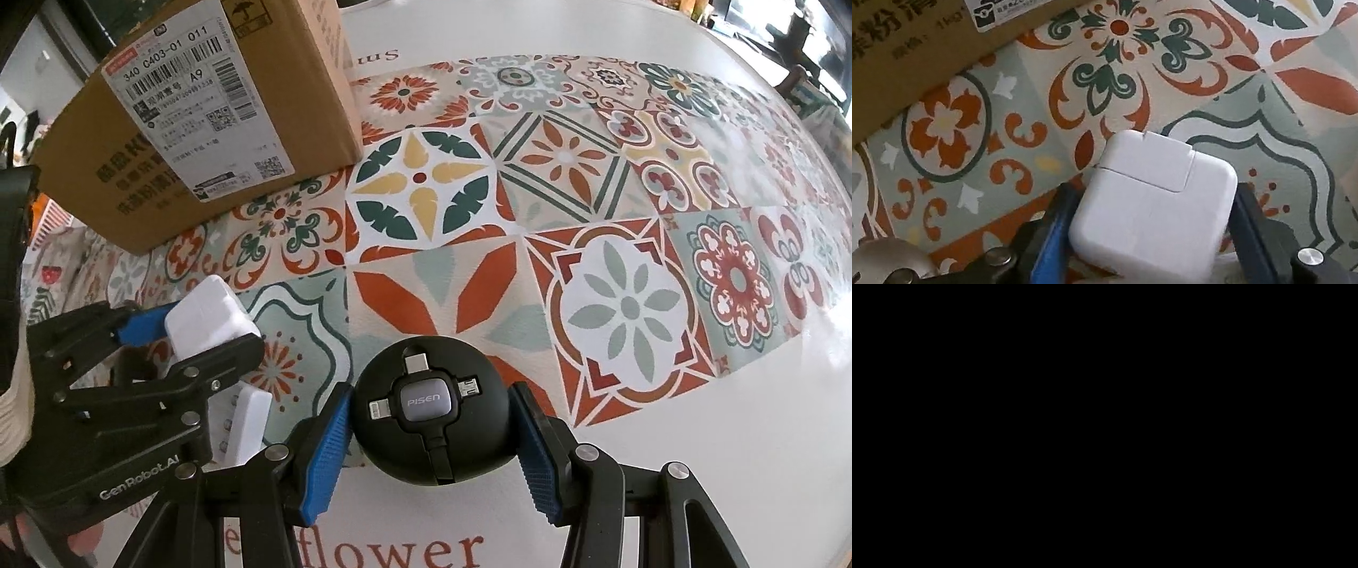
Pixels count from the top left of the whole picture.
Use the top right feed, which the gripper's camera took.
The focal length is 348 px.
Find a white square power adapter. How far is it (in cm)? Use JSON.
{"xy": [1158, 217], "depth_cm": 9.4}
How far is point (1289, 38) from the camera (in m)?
0.16
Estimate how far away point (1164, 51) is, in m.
0.15
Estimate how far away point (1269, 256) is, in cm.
7.6
